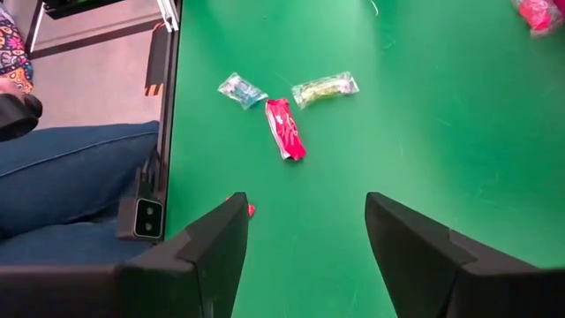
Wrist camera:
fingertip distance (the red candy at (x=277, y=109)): 26 centimeters
